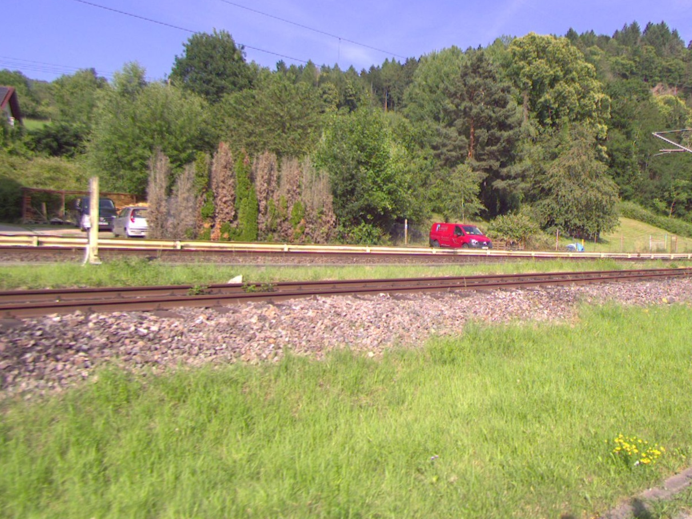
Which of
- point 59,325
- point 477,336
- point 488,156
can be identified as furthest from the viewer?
point 488,156

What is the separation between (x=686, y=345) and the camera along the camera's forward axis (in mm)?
7229

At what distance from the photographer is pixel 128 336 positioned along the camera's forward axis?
5.69 m

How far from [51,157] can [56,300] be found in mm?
43083

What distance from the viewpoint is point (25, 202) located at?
122 ft

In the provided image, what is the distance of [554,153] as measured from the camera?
69460mm

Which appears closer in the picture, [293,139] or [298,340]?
[298,340]

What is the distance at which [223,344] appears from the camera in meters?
5.91

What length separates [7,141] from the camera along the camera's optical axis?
1675 inches

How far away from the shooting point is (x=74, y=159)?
48825mm

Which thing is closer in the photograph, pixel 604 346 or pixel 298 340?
pixel 298 340

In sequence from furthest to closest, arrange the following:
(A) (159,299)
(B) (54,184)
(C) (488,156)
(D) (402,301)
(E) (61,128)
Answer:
(C) (488,156)
(E) (61,128)
(B) (54,184)
(D) (402,301)
(A) (159,299)

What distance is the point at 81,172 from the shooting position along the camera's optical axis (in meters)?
44.7

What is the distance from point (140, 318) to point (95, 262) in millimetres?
5658

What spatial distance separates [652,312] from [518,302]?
2851mm

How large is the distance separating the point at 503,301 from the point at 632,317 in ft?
8.05

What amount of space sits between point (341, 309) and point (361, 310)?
307 millimetres

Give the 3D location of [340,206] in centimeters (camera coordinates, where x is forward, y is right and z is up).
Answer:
(2814, -22, 252)

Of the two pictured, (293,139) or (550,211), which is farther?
(550,211)

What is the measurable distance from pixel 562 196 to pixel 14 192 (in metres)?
47.6

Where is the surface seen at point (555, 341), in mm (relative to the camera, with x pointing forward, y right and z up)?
(7643, 2930, -1110)

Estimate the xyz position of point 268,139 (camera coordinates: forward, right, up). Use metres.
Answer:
(43.26, -5.63, 8.61)

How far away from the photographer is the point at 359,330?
6.80 meters
